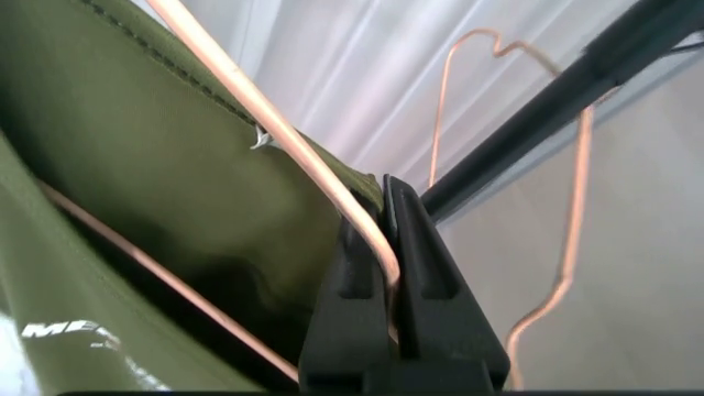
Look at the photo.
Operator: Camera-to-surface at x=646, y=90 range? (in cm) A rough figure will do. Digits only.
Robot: 97
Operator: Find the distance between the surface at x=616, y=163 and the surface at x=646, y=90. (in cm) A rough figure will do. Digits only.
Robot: 21
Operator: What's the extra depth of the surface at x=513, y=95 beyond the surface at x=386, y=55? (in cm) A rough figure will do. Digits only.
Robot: 20
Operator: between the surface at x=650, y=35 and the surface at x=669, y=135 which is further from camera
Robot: surface at x=669, y=135
